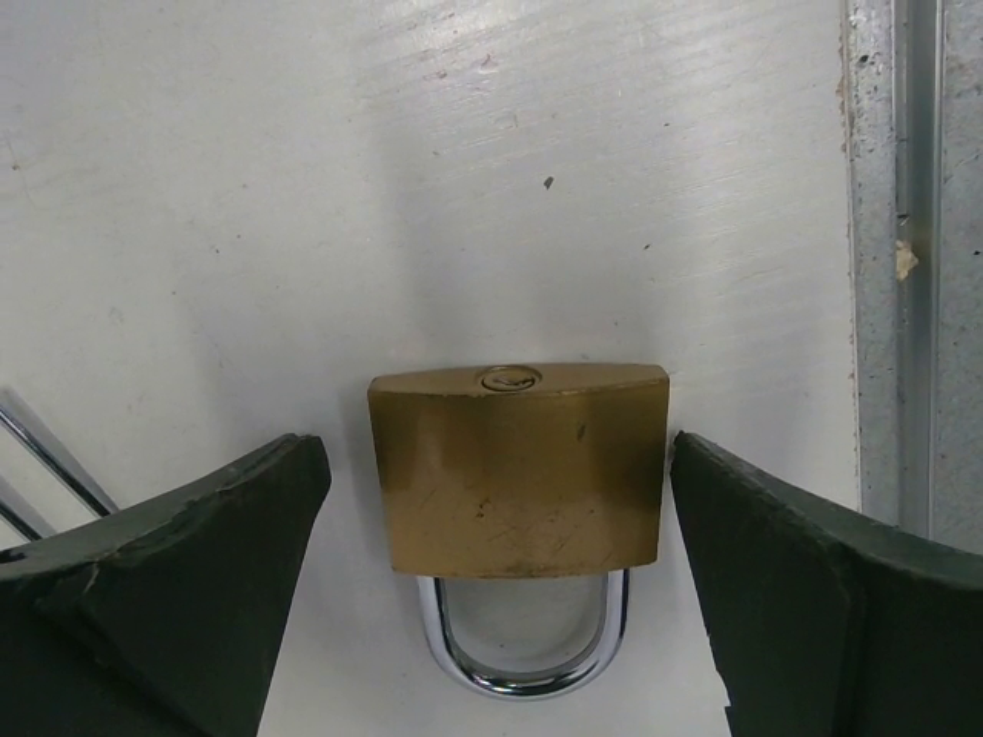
the rectangular brass padlock at [519, 472] est. width: 6.5 cm.
